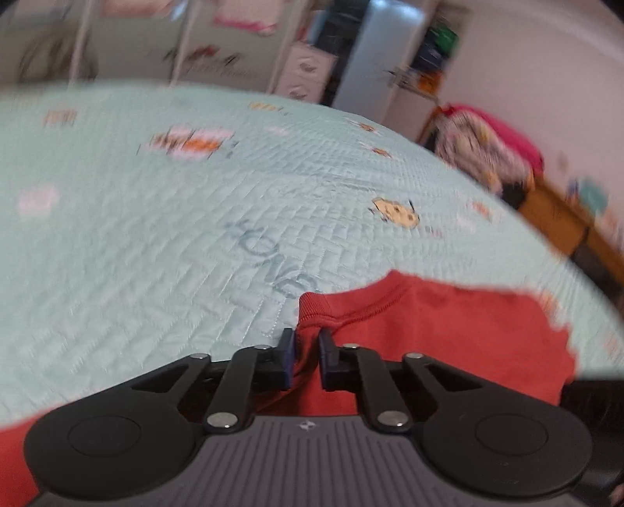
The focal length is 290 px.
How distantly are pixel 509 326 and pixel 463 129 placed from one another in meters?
1.578

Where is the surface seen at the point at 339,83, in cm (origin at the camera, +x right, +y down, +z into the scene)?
(38.8, -215.3, 295.3)

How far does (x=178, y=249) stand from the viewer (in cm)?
21.6

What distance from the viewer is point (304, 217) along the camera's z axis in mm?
320

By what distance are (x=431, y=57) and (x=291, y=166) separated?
2.617 meters

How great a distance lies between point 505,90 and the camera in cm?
156.9

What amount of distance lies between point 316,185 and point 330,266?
0.178 metres

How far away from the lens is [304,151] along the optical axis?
0.511 m

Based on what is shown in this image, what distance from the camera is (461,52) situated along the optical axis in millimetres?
1758

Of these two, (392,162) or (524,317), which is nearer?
(524,317)

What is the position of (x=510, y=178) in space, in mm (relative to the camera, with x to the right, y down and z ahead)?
(1105, -470, 1237)

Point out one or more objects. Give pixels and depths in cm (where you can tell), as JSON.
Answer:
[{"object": "red sweatshirt", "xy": [448, 332], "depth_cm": 24.4}, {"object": "mint quilted bedspread", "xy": [156, 254], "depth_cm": 20.4}, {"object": "wooden desk", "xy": [557, 218]}]

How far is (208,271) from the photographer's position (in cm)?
21.1

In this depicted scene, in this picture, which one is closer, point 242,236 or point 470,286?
point 242,236

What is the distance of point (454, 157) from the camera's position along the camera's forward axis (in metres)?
1.465

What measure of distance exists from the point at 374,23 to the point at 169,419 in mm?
3405

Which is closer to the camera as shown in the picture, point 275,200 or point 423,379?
point 423,379

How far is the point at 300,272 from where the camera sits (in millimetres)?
246
